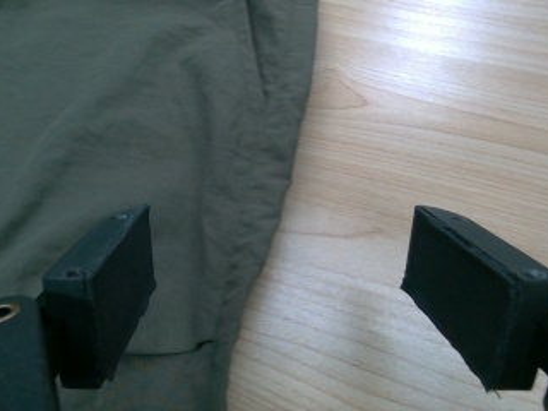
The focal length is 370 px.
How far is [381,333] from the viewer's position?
5.17 inches

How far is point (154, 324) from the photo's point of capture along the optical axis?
13.1 centimetres

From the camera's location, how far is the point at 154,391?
12.2 centimetres

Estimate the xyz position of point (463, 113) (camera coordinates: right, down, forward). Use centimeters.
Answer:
(8.5, -4.1, 17.3)

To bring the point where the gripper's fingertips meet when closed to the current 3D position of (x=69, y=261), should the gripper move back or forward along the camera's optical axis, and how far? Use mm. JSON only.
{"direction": "back", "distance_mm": 43}

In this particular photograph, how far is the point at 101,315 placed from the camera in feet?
0.223

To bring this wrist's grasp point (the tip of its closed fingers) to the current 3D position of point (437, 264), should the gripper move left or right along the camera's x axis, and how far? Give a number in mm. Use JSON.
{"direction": "right", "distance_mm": 36}

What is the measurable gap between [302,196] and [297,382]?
71mm

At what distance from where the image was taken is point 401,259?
143mm

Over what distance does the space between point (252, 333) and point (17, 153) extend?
13.7 centimetres

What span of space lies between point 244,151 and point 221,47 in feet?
0.216

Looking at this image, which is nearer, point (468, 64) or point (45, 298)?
point (45, 298)

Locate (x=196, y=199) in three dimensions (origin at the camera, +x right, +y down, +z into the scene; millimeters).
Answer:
(-33, -3, 154)

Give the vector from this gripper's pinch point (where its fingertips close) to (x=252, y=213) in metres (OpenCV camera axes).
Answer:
(-0.010, -0.003, 0.038)

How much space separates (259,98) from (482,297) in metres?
0.128

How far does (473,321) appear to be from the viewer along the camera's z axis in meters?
0.076

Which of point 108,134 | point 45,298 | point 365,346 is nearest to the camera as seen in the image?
point 45,298

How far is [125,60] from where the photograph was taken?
0.187 metres

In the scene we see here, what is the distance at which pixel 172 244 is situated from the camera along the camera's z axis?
14.6cm

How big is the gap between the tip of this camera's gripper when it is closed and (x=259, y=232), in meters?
0.035

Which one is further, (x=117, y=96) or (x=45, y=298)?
(x=117, y=96)

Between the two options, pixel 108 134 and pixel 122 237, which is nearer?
pixel 122 237

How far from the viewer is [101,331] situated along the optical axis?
0.222 feet

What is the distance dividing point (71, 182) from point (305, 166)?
0.339ft

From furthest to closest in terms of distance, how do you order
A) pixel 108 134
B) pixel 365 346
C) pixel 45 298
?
pixel 108 134 > pixel 365 346 > pixel 45 298

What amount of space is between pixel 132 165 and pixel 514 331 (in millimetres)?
147

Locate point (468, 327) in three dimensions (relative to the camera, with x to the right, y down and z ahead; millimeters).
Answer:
(39, 25, 77)
